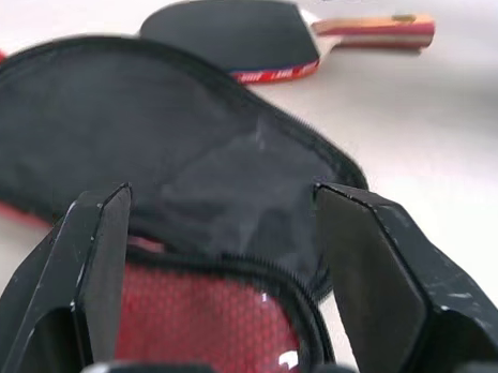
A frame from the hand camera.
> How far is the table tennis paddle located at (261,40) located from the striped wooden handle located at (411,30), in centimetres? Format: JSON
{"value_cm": 12.6}
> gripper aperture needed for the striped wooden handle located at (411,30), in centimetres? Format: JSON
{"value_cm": 2.5}
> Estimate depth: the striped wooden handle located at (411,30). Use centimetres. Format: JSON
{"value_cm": 35.4}
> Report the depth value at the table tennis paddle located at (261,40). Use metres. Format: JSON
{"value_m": 0.364}
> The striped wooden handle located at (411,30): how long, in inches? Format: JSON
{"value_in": 3.8}
